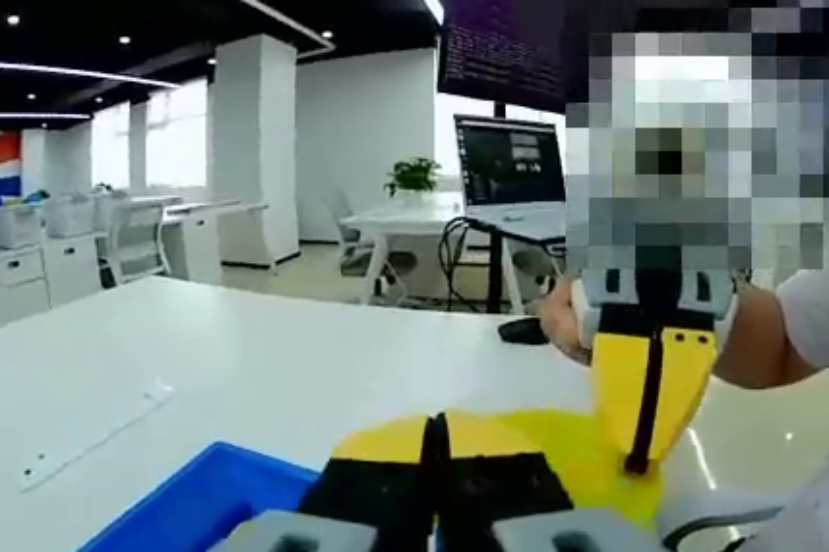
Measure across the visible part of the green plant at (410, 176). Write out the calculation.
True size ≈ 32.3 cm
Edges: (391, 179), (437, 172)
Size in the image = sqrt((437 - 391)^2 + (179 - 172)^2) = 47 px
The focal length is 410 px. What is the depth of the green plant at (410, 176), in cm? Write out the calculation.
Distance = focal length * true size / size in the image = 410 * 32.3 / 47 = 281.8 cm
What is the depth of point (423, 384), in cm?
53.4
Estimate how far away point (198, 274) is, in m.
2.690
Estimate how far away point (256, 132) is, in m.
3.874
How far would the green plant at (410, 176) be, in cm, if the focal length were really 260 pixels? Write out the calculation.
Distance = focal length * true size / size in the image = 260 * 32.3 / 47 = 178.7 cm
